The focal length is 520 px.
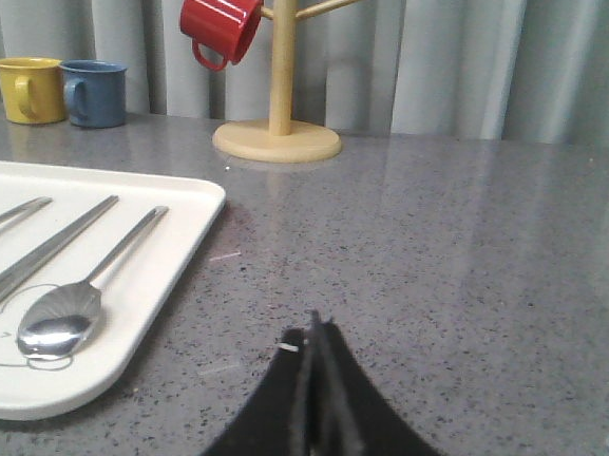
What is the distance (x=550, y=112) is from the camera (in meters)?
0.676

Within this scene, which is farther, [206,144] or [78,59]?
[78,59]

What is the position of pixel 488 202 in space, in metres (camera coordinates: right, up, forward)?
(0.168, 0.024, 0.476)

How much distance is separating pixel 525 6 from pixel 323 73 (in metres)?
0.251

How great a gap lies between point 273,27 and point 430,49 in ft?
0.675

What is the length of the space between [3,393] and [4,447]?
0.100 feet

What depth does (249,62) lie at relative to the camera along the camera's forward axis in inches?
26.12

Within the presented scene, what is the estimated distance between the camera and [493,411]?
0.765 ft

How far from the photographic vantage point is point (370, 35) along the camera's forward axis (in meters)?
0.650

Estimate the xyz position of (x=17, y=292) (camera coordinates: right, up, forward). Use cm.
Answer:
(-16.2, -3.7, 29.6)

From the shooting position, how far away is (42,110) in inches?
24.43

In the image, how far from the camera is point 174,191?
0.438m

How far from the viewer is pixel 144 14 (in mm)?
670

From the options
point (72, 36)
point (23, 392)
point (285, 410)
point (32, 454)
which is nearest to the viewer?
point (285, 410)

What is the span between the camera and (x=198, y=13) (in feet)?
1.739

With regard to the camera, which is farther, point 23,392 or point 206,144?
point 206,144

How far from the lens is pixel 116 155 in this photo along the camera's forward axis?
1.757 ft

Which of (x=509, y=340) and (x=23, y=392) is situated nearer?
(x=23, y=392)

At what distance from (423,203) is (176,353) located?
0.280 metres

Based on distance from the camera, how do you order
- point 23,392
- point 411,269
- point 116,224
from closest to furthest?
point 23,392
point 411,269
point 116,224

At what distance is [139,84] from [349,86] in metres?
0.280

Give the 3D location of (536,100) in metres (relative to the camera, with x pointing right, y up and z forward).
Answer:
(0.301, 0.165, 0.678)

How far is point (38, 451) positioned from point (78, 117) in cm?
49.6
